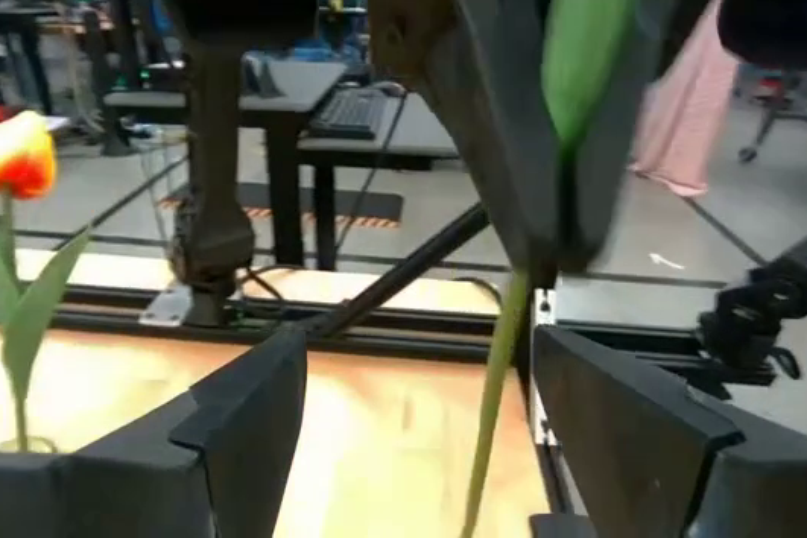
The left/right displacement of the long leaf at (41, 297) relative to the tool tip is 20.6cm left.
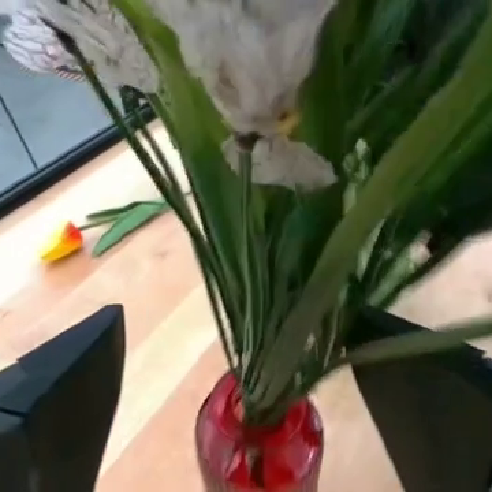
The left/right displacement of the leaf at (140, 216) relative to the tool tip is 6.6cm left.
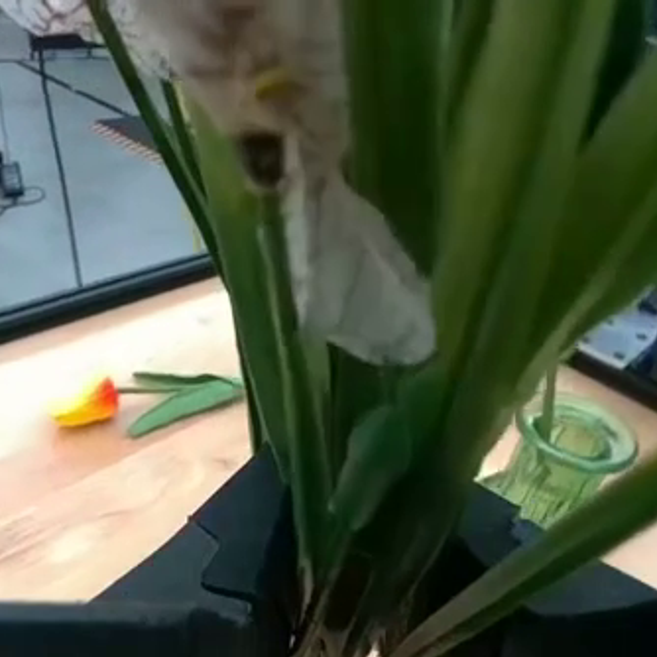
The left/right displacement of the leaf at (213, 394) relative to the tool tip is 5.2cm left.
